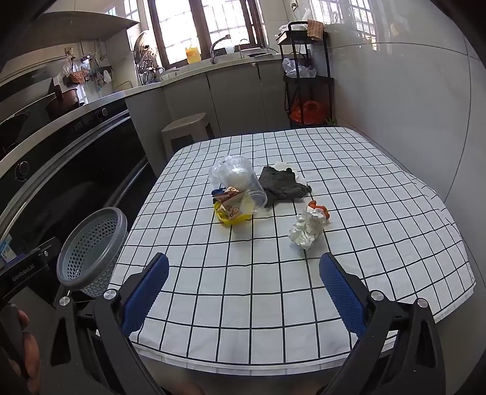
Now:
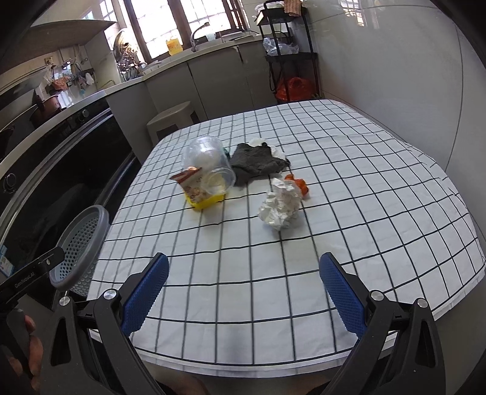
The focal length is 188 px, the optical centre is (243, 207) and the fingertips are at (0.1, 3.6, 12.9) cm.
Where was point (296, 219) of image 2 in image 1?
[318, 241]
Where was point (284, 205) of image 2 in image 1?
[311, 229]
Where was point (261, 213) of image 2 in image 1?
[292, 234]
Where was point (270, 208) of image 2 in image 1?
[300, 231]
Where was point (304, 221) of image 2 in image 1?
[324, 243]
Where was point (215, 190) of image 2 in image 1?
[245, 209]
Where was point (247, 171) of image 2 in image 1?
[274, 194]
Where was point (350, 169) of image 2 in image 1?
[363, 198]
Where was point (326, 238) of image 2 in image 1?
[343, 258]
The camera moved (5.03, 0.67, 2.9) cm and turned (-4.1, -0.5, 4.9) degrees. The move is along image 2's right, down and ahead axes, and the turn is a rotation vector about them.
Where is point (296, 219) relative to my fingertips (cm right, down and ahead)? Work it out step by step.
In image 1: (318, 241)
Lens distortion: too large to triangulate
Depth ≈ 24.1 cm
Right of the camera ≈ 7.0 cm
Down from the camera ≈ 1.6 cm
From the fingertips = (right, down, depth) - fingertips = (7.0, 1.6, 24.1) - (0.1, 3.6, 12.9) = (6.9, -2.0, 11.2) cm
Between the fingers? no
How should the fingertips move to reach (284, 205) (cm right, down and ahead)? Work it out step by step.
In image 1: (311, 229)
Lens distortion: too large to triangulate
Depth ≈ 21.8 cm
Right of the camera = (x - centre x) × depth / focal length = (284 - 243) × 21.8 / 188 = 4.8 cm
Down from the camera = (y - centre y) × depth / focal length = (205 - 207) × 21.8 / 188 = -0.2 cm
From the fingertips = (right, down, depth) - fingertips = (4.8, -0.2, 21.8) - (0.1, 3.6, 12.9) = (4.7, -3.8, 8.9) cm
Between the fingers? no
